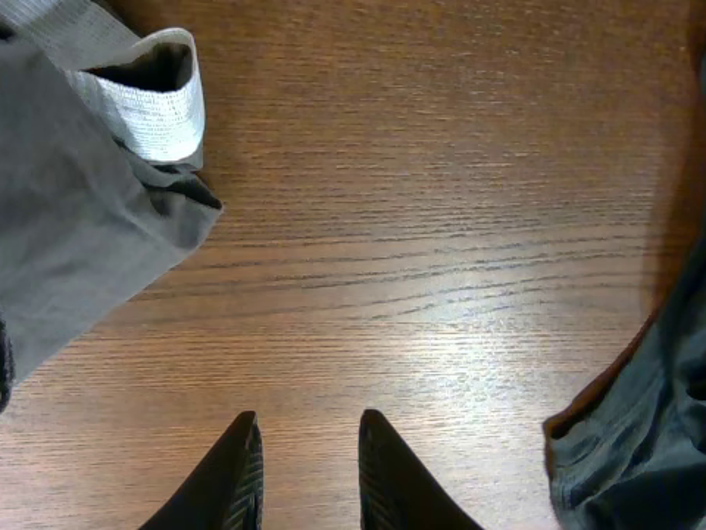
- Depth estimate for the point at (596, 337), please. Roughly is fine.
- ~9 in
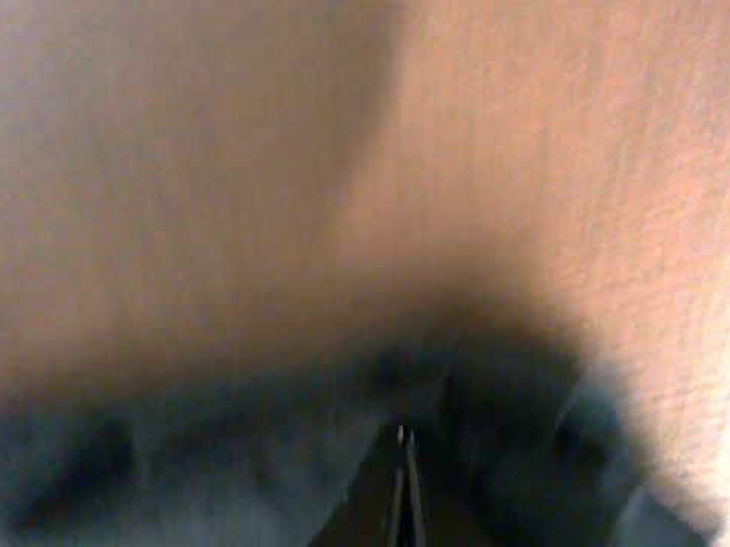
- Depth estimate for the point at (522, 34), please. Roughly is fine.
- ~4 in
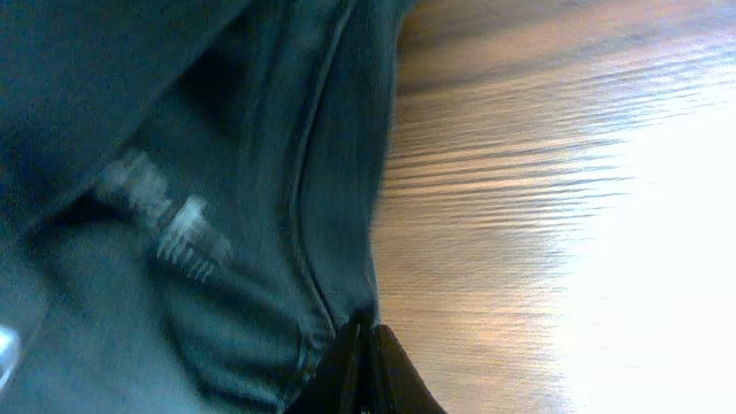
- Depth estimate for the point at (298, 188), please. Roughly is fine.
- ~4 in
